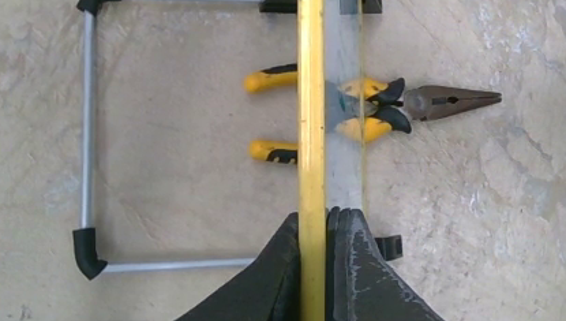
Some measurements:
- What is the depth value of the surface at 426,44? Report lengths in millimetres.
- 365 mm, roughly.
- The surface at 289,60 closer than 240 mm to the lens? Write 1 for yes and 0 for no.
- 0
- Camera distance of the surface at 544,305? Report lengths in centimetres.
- Approximately 36 cm.
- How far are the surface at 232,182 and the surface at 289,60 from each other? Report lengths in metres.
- 0.08 m
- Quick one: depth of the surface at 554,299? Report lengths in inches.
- I'd say 14 in.
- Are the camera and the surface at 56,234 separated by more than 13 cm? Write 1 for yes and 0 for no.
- 1
